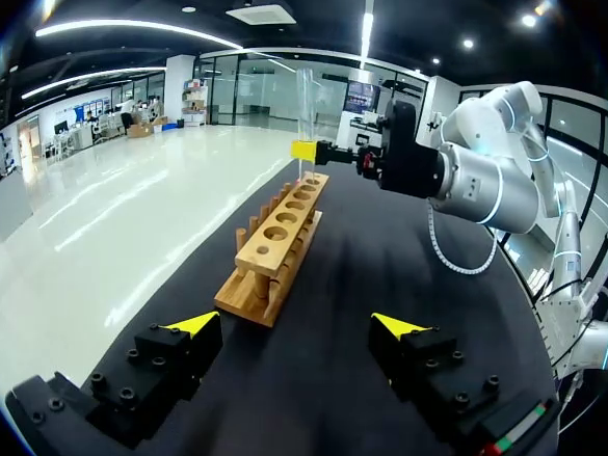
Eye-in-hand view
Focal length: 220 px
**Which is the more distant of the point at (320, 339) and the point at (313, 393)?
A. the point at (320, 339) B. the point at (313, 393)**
A

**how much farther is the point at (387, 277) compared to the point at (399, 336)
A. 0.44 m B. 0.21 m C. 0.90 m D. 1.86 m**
B

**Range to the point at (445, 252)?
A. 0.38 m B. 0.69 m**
A

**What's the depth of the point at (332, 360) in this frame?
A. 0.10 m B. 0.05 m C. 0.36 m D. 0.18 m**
D

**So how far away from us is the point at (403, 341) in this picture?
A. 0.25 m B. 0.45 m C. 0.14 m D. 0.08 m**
D

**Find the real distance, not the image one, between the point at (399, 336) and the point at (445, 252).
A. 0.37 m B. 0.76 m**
A

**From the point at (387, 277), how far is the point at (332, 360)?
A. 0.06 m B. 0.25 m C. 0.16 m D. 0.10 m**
C

